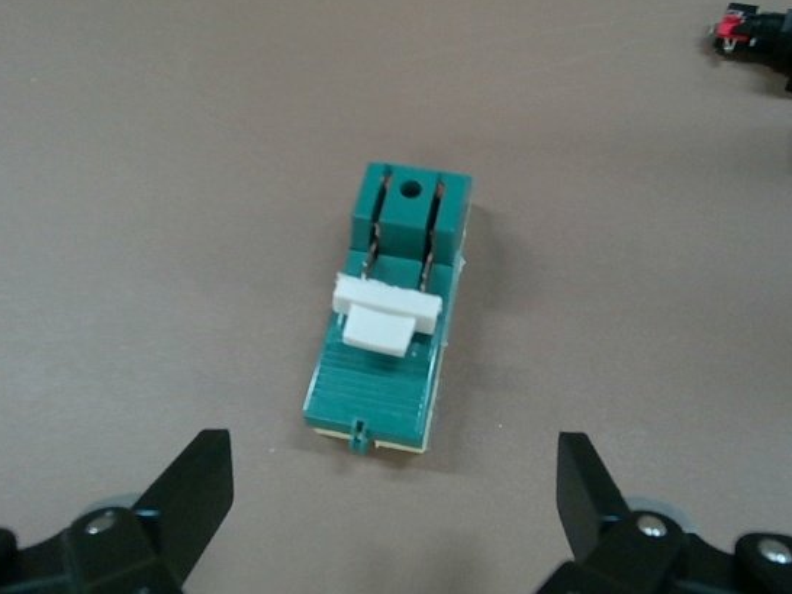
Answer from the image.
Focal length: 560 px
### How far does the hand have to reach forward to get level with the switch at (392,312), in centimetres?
3.7cm in the pointing direction.

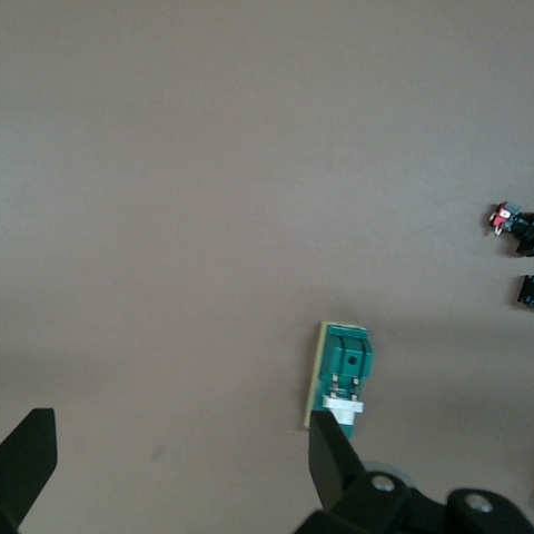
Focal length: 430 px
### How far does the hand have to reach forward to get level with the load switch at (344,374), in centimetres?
26.6cm in the pointing direction.

